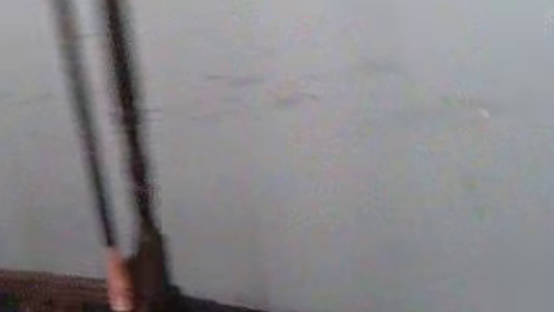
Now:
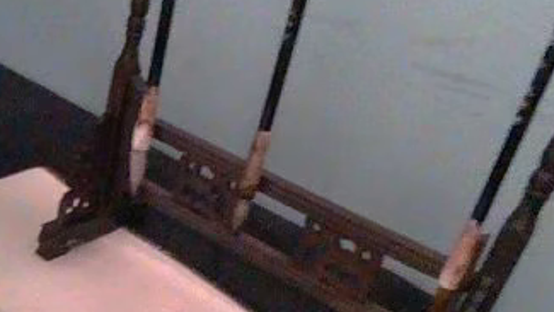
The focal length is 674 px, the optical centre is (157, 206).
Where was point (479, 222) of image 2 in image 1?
[115, 246]
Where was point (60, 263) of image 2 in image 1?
out of view
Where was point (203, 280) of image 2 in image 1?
out of view
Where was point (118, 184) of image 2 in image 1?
out of view
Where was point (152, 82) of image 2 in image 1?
out of view
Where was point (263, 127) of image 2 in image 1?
out of view
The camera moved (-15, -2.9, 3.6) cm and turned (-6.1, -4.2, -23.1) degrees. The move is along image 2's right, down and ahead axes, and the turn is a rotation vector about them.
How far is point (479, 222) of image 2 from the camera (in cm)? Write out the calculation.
Match in image 1: (115, 246)
Lens distortion: small
Without the rotation = (115, 246) rotated by (6.1, 4.2, 23.1) degrees = (165, 166)
Parallax in x = 165 - 479 = -314 px
Pixels from centre = 165 - 157 = 8 px
Depth = (focal length · move right - pixels from centre · move ahead) / parallax = (674 · (-15) - 8 · 3.6) / (-314) = (-10110 - 28.8) / (-314) = -10138.8 / (-314) = 32.3 cm
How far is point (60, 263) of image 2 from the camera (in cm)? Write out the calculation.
Match in image 1: out of view, so can't triangulate
Estimated depth ≈ 47.0 cm
